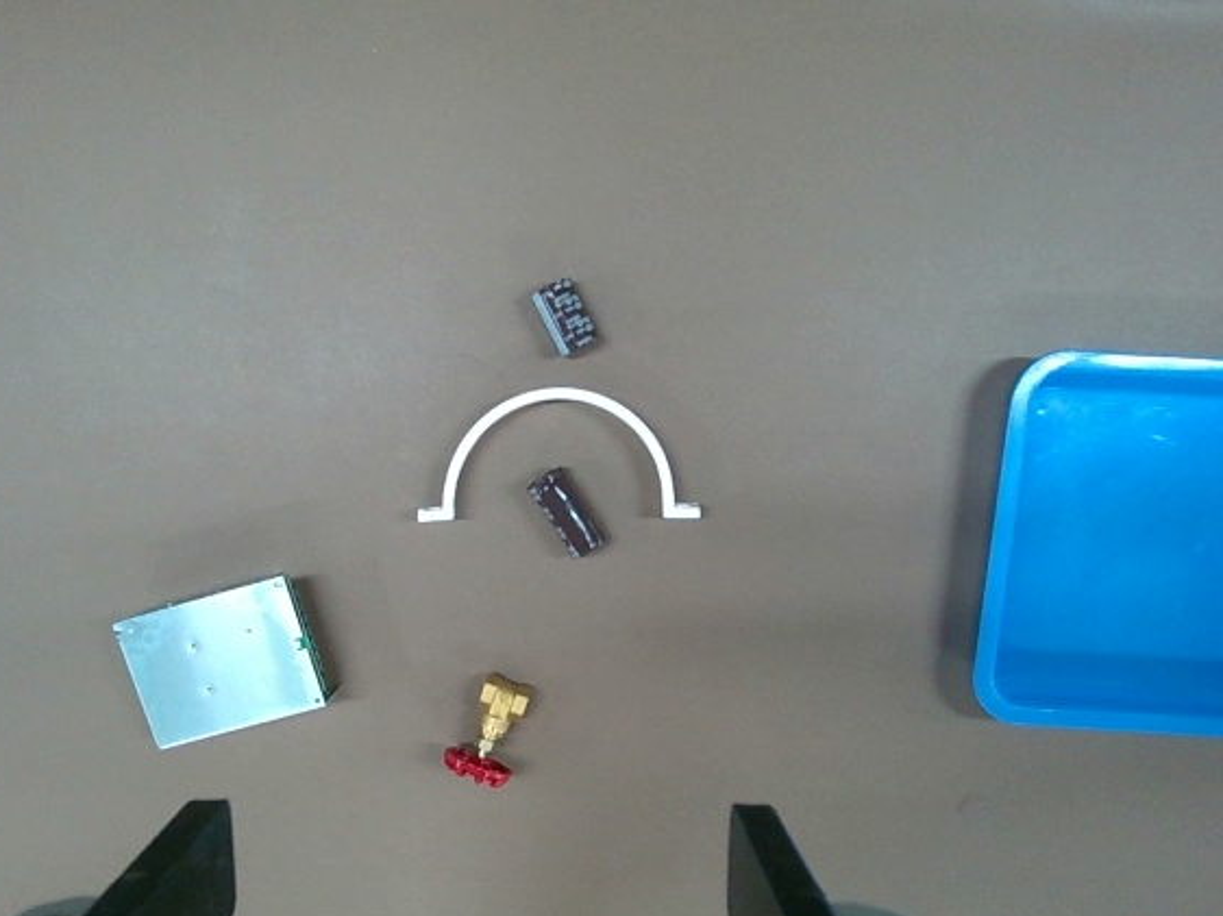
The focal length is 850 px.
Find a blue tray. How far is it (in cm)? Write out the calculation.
Position in the image: (1104, 577)
Edges: (1097, 728), (1119, 355)
Apparent size = sqrt((1119 - 1097)^2 + (728 - 355)^2) = 374 px
Actual size ≈ 26.3 cm
Distance = focal length * actual size / apparent size = 850 * 26.3 / 374 = 59.8 cm
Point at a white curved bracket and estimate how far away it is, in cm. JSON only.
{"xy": [523, 401], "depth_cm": 59.2}
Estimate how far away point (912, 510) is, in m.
0.610
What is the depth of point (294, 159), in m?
0.583
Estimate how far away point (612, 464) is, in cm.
61.0
